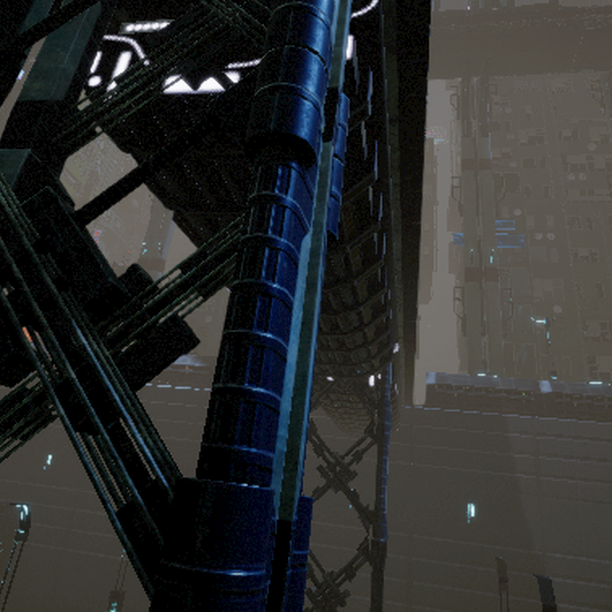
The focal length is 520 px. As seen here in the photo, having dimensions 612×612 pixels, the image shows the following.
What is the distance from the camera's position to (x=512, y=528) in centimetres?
2615

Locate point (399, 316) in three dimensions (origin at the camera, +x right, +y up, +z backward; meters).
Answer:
(2.86, -0.25, -16.12)

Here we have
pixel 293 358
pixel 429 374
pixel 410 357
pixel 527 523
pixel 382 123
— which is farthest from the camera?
pixel 429 374

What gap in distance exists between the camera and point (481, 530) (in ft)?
86.5

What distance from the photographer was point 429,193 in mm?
56014

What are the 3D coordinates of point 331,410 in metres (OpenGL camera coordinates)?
(1.01, -4.11, -21.78)

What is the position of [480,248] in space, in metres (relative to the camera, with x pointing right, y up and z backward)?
(12.17, 4.16, -36.13)

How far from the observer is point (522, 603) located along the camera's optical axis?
81.9 ft

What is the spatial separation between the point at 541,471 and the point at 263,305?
27.9 metres

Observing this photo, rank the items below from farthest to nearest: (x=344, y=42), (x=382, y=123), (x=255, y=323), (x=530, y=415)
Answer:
(x=530, y=415), (x=382, y=123), (x=344, y=42), (x=255, y=323)

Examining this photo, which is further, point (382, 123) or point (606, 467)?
point (606, 467)

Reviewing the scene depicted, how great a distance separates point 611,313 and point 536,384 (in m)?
15.1

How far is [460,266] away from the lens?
48.3 metres

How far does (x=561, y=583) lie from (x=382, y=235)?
22913mm

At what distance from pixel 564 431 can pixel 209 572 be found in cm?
2868

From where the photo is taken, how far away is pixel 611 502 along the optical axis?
25.6 m

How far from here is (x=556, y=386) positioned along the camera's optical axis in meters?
28.6

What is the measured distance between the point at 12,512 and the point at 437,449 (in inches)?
902

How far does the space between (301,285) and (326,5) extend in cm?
182

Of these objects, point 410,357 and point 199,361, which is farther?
point 199,361

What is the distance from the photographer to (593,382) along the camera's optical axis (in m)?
29.5

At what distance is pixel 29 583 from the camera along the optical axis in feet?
95.5

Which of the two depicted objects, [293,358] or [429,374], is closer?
[293,358]
